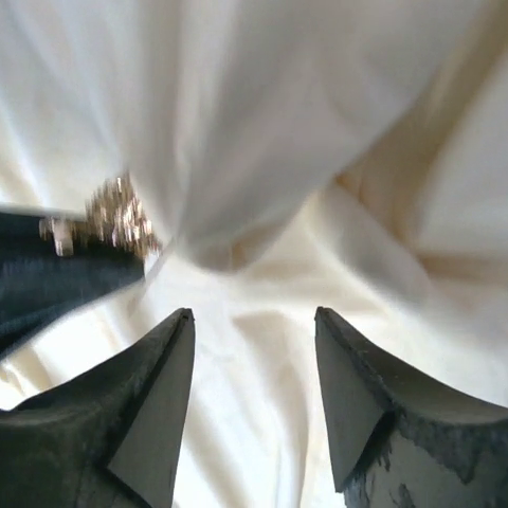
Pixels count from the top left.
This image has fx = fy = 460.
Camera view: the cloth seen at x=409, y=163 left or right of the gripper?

Right, that's it.

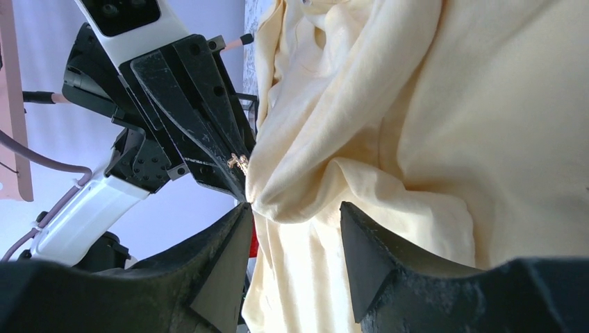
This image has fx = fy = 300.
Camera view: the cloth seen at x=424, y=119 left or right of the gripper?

Right, that's it.

